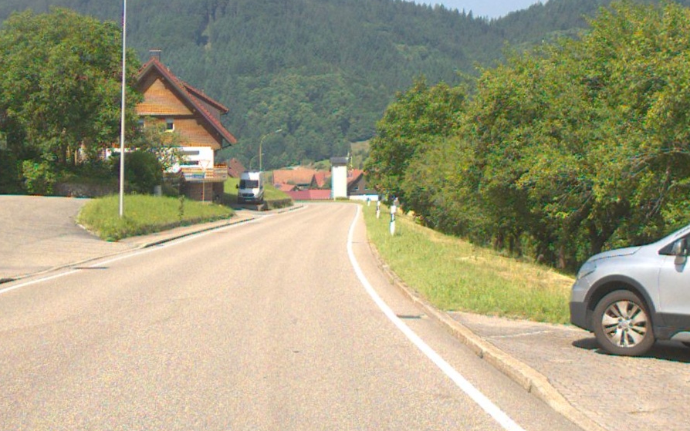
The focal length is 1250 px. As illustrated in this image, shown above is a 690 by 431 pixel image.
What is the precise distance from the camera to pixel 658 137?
904 inches

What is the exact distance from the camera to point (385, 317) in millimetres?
16609

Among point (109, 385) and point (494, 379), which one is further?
point (494, 379)

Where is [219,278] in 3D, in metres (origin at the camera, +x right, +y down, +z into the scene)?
(-2.37, 1.14, 23.50)

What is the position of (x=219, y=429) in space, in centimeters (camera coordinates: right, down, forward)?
(-85, 138, 844)

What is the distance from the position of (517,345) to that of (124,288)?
9244mm

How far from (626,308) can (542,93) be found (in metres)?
17.0

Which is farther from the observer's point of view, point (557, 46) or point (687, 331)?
point (557, 46)

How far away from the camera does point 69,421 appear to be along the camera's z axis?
853 cm

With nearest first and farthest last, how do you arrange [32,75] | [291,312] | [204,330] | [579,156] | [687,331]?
[687,331], [204,330], [291,312], [579,156], [32,75]

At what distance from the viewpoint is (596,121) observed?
24783mm

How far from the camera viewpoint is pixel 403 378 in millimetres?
11036

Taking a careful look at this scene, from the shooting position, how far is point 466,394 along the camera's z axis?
10308mm

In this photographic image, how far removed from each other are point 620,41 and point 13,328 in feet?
62.0

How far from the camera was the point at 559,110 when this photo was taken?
29.0 m

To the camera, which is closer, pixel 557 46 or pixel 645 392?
pixel 645 392

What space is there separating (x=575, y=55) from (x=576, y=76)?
8.63ft

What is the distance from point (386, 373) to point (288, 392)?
1446 millimetres

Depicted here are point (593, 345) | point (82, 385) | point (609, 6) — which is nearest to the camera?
point (82, 385)

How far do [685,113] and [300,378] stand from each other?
15.5 m

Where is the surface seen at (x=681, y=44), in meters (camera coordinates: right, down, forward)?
(6.43, -3.14, 24.54)

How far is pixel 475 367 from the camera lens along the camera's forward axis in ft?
39.2

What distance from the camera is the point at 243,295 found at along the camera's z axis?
19.4 metres
